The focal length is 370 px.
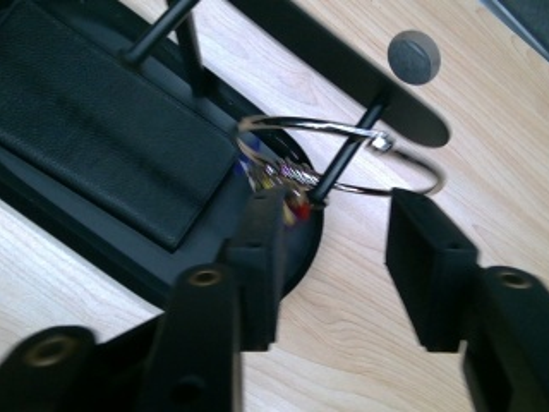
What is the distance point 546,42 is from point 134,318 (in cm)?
141.1

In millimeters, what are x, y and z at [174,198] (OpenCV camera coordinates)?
(-76, -6, 294)

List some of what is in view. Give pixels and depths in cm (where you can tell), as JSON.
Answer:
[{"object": "outermost peg", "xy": [347, 158]}, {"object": "tray", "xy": [72, 121], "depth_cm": 29.1}]

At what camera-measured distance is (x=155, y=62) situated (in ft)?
0.979

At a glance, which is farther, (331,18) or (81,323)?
(331,18)

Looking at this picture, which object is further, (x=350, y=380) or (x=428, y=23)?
(x=428, y=23)

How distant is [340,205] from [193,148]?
0.414ft

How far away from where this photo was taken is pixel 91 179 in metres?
0.289

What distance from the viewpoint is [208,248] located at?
29.4 centimetres

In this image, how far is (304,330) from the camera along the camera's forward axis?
0.977 feet

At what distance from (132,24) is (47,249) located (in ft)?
0.584

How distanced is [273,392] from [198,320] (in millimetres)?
266

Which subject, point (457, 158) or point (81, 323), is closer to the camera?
point (81, 323)

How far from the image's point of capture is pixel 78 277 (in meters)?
0.286

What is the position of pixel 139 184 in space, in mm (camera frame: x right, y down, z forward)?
(-101, -16, 293)

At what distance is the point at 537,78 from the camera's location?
0.328m

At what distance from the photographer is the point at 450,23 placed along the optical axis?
0.322 meters

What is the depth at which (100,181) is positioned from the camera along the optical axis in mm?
290
